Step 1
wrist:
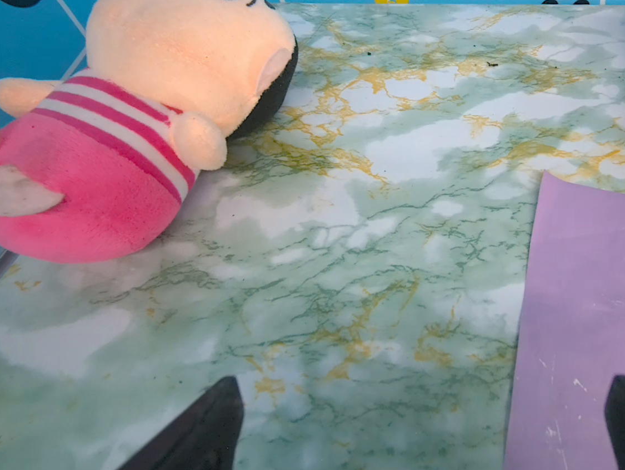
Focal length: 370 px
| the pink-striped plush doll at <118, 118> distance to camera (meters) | 0.21 |
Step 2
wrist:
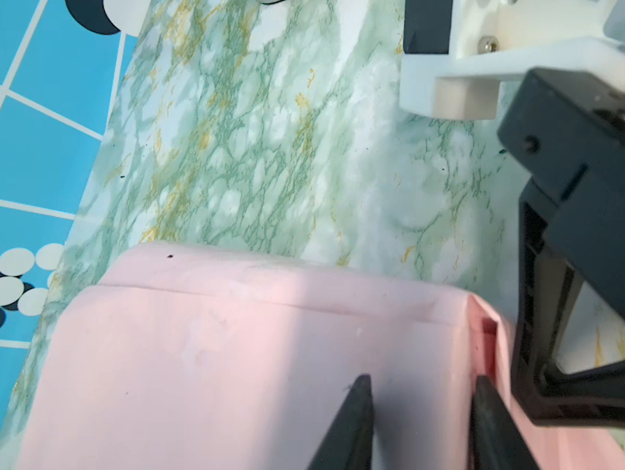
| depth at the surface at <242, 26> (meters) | 0.33 |
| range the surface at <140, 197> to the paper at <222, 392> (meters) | 0.28 |
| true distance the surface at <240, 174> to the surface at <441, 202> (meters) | 0.16 |
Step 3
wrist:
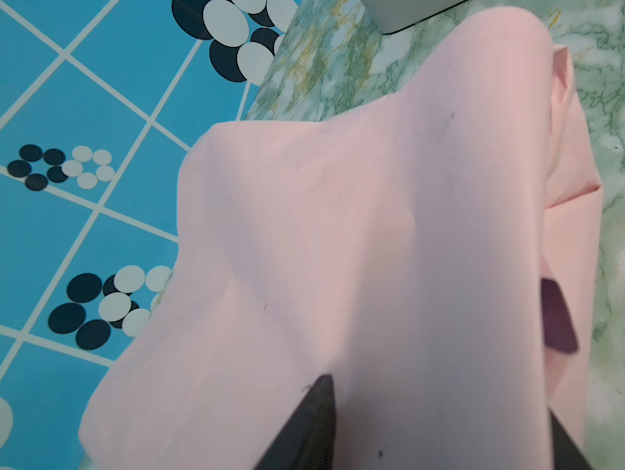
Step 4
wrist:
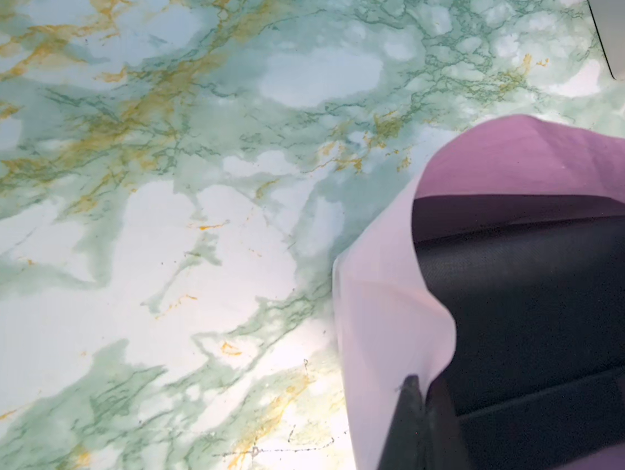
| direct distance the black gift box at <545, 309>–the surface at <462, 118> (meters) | 0.18 |
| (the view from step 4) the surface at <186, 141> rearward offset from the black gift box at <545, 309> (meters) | 0.11 |
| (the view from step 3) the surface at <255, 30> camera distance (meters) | 0.52 |
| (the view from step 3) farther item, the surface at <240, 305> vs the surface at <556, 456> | surface at <240, 305> |
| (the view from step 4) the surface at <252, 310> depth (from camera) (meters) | 0.27 |
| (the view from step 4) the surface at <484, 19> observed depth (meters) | 0.27 |
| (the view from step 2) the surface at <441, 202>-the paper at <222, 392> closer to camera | paper at <222, 392> |
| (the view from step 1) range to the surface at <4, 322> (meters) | 0.26 |
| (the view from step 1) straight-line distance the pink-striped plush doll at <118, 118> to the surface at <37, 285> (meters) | 0.11 |
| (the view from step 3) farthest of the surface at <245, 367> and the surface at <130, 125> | surface at <130, 125> |
